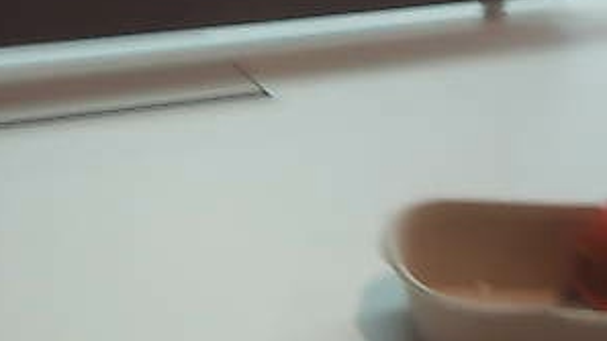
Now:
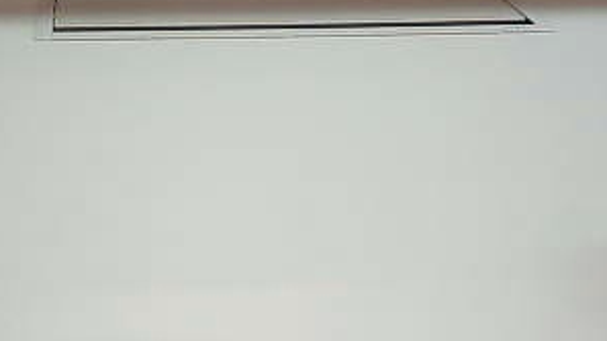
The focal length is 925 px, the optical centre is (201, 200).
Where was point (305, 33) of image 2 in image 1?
[60, 127]
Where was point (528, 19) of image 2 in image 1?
[264, 91]
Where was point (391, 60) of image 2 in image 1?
[143, 148]
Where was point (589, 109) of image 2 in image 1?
[321, 181]
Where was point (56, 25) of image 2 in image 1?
out of view
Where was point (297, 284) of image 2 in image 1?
out of view
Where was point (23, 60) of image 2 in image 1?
out of view
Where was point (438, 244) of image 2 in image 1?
out of view
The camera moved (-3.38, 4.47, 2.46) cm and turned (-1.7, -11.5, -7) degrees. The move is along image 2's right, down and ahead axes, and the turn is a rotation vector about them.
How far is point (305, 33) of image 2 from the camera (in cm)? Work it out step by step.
Match in image 1: (60, 127)
Lens distortion: small
Without the rotation = (60, 127) rotated by (1.7, 11.5, 7) degrees = (258, 95)
Parallax in y = 95 − 33 = 62 px
Pixels from centre = 95 − 200 = -105 px
Depth = (focal length × move down − pixels from centre × move ahead) / parallax = (925 × 4.47 − (-105) × 2.46) / 62 = (4134.75 − (-258.3)) / 62 = 4393.05 / 62 = 70.9 cm
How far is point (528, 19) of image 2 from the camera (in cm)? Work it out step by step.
Match in image 1: (264, 91)
Lens distortion: small
Without the rotation = (264, 91) rotated by (1.7, 11.5, 7) degrees = (471, 79)
Parallax in y = 79 − 19 = 60 px
Pixels from centre = 79 − 200 = -121 px
Depth = (focal length × move down − pixels from centre × move ahead) / parallax = (925 × 4.47 − (-121) × 2.46) / 60 = (4134.75 − (-297.66)) / 60 = 4432.41 / 60 = 73.9 cm
